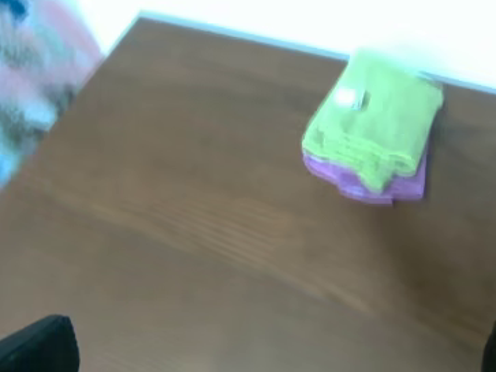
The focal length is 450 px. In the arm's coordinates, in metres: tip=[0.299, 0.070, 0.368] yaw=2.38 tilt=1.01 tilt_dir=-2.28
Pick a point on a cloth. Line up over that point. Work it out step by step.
Cloth: at (369, 138)
Spot straight below the gripper: below the image
Gap right in the image ≈ 0.078 m
Gap up in the image ≈ 0.272 m
Image right, in the arm's axes = (cos(yaw), sin(yaw)) = (cos(2.38), sin(2.38)) = (-0.724, 0.690)
Image up, in the arm's axes = (-sin(yaw), cos(yaw)) = (-0.690, -0.724)
Move = gap right × image right + gap up × image up = 0.078 × (-0.724, 0.690) + 0.272 × (-0.690, -0.724) = (-0.244, -0.143) m
New position = tip + move = (0.299, 0.070) + (-0.244, -0.143) = (0.055, -0.073) m
Length of the move = √((-0.244)² + (-0.143)²) = 0.283 m
Already lined up (within 0.02 m)? 0.283 ≥ 0.02, so no
